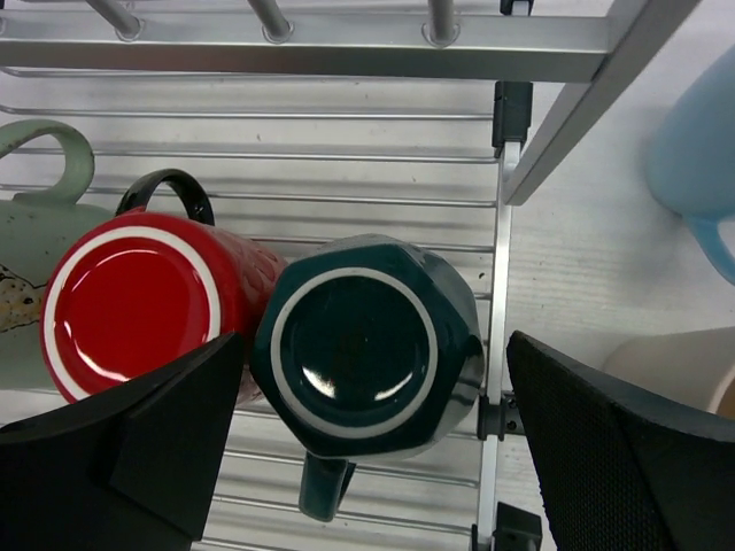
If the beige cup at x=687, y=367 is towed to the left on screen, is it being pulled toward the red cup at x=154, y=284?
yes

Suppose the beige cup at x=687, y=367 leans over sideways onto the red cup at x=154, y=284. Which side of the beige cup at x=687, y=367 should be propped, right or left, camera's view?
left

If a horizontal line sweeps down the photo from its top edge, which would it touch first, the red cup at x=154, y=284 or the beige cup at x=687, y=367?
the red cup

